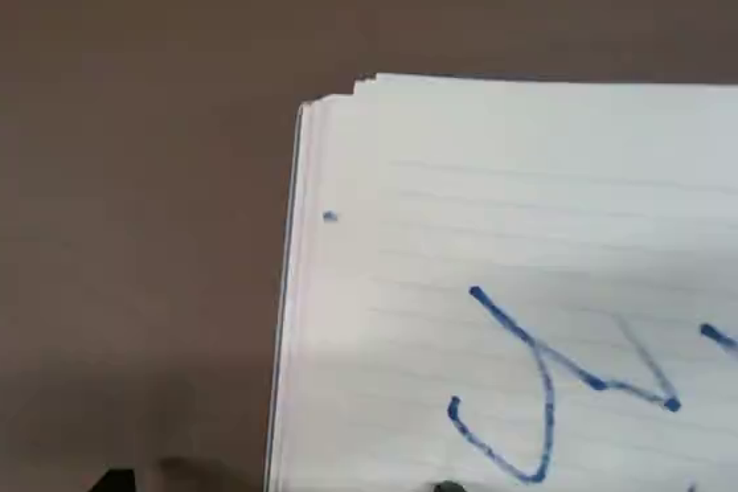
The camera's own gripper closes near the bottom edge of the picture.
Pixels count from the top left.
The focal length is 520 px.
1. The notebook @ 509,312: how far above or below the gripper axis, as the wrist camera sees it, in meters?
up 0.053
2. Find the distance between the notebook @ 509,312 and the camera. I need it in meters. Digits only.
0.135
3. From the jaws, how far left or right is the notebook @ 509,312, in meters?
right 0.059
